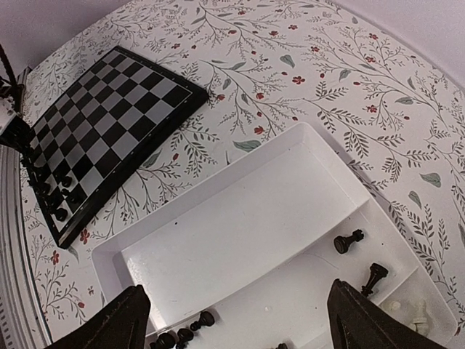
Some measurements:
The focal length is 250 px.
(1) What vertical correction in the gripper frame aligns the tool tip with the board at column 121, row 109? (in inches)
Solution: 1.2 in up
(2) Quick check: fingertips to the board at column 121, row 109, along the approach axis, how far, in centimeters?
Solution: 27.4 cm
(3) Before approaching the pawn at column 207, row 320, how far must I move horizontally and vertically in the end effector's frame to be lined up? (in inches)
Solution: 1.0 in to the left, then 4.6 in down
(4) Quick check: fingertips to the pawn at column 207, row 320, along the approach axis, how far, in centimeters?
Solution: 5.9 cm
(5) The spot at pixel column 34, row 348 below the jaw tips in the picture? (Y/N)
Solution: Y
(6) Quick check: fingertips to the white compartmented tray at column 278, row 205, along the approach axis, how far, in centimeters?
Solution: 14.5 cm
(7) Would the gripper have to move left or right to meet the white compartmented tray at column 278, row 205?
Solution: right
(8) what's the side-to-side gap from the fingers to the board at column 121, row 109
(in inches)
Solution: 6.4 in to the left
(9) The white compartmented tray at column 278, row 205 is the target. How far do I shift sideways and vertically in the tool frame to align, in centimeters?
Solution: 4.5 cm to the right, then 4.7 cm down
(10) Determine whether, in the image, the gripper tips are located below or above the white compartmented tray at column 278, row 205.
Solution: below
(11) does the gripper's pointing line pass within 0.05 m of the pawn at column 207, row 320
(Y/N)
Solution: N
